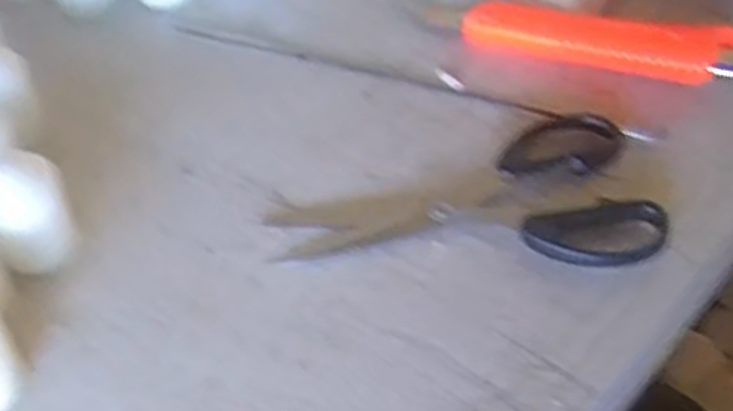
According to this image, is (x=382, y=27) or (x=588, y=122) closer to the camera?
(x=588, y=122)

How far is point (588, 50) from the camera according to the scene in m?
0.449

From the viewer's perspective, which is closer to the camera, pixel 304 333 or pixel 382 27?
pixel 304 333

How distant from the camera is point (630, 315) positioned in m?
0.366

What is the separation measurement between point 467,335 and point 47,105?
0.236 meters

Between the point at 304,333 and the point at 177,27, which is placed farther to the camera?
the point at 177,27

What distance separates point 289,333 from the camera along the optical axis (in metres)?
0.356

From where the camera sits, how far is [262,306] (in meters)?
0.365

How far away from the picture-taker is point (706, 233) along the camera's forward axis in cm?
39.3

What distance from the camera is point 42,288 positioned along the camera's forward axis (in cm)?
37.0

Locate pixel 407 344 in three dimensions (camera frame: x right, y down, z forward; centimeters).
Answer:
(1.6, 5.5, 35.3)

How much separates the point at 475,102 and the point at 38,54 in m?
0.227

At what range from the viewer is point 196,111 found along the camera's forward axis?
1.446ft

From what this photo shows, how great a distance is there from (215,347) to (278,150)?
10.9 centimetres

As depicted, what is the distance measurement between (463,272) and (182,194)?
0.436 feet

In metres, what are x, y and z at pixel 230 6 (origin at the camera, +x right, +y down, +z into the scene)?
(-0.076, -0.111, 0.498)

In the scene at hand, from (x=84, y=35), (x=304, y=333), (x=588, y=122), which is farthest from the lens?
(x=84, y=35)

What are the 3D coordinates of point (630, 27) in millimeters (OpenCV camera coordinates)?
(132, -89, 449)

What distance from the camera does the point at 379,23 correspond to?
49.0 centimetres

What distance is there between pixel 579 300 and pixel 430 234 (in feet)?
0.224

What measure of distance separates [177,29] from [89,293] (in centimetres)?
17.7

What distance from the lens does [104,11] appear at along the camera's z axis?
19.55 inches

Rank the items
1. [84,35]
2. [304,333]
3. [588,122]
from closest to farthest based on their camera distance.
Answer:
[304,333] → [588,122] → [84,35]
